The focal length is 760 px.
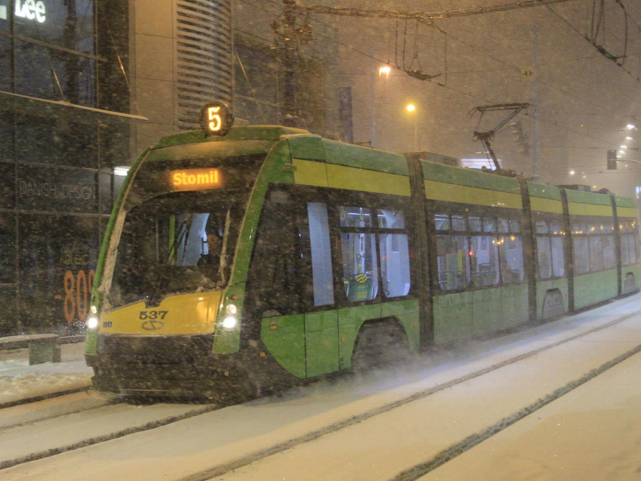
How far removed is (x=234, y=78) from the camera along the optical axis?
21400mm

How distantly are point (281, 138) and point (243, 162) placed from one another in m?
0.53

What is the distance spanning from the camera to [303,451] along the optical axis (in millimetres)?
6423

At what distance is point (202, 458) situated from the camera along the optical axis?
245 inches

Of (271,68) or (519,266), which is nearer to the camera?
(519,266)

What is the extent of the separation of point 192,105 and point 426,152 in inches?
292

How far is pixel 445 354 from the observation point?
41.5 ft

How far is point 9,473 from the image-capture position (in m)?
5.98

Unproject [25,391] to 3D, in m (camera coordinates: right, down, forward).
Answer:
(-3.73, 1.90, 9.64)

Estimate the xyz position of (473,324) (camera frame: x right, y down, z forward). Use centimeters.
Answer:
(257, 141, 1277)

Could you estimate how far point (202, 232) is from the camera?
855cm

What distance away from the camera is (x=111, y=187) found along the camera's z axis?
1701cm

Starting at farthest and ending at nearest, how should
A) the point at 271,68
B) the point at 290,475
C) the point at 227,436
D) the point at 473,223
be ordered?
the point at 271,68 → the point at 473,223 → the point at 227,436 → the point at 290,475

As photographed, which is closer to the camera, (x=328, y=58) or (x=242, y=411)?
(x=242, y=411)

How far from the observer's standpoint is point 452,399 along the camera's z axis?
8.50m

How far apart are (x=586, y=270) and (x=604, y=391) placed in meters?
11.3

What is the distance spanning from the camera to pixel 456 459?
6052mm

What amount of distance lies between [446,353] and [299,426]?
19.4 feet

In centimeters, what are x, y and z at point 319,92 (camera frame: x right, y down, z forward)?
(-4, -488, 2533)

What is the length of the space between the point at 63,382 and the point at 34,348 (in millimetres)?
2298

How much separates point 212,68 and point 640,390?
42.5 ft

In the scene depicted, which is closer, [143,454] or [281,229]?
[143,454]

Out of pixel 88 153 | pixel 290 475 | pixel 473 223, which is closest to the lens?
pixel 290 475
